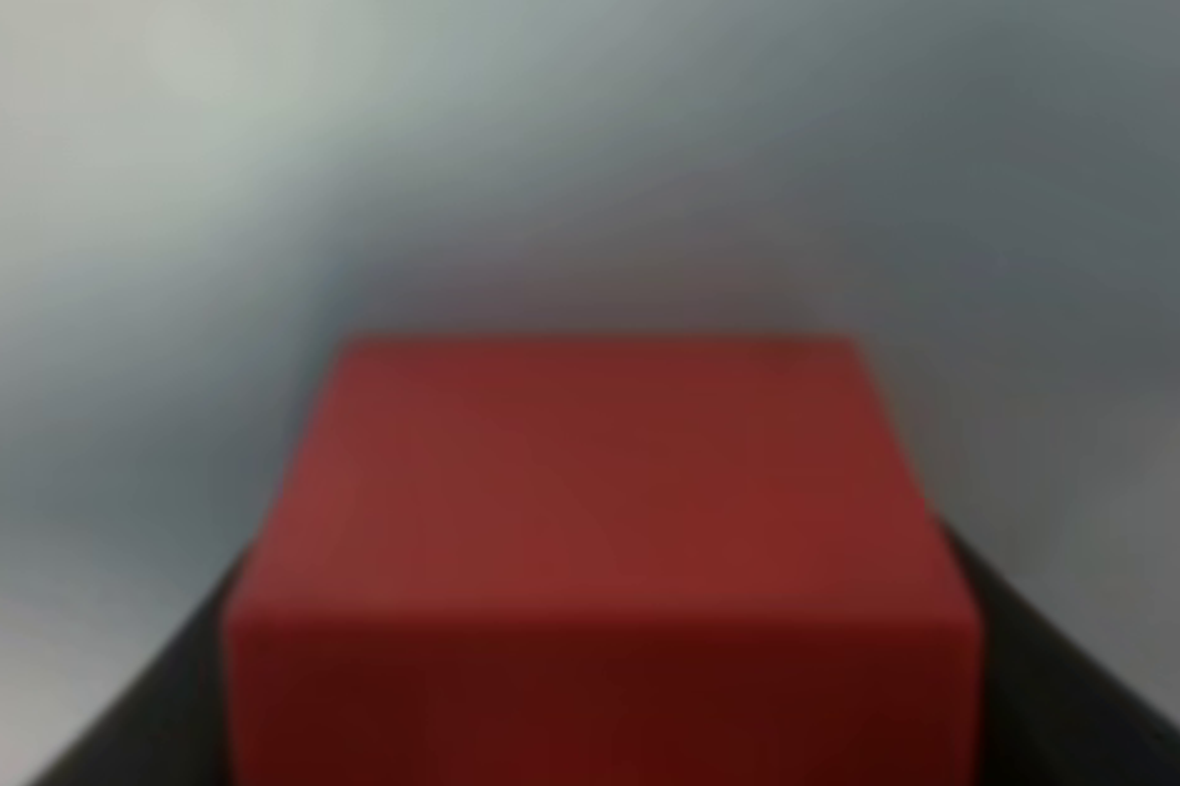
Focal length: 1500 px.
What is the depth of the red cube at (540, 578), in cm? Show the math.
Actual span ≈ 4.3 cm
Opposite edges: (241, 578), (963, 578)
Span in pixels = 963 - 241 = 722 px
Depth = focal length * actual span / span in pixels = 1500 * 4.3 / 722 = 8.9 cm
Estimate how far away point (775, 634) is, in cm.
8.7
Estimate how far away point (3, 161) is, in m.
0.116
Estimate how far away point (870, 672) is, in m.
0.087
